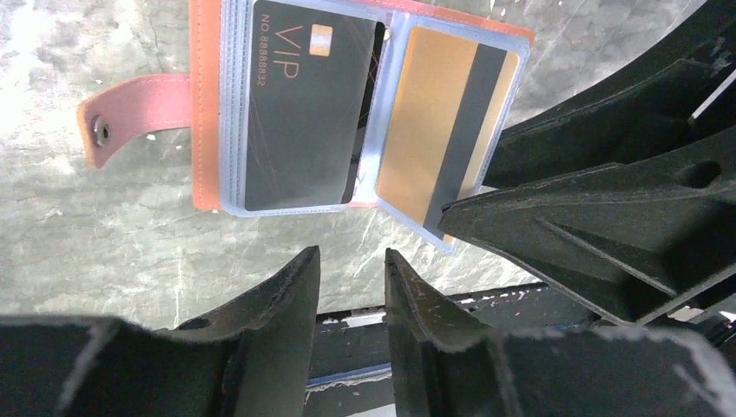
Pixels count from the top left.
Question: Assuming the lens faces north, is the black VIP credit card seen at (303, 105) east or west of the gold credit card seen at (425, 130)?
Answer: west

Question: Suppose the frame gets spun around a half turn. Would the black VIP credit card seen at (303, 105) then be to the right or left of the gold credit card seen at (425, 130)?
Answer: right

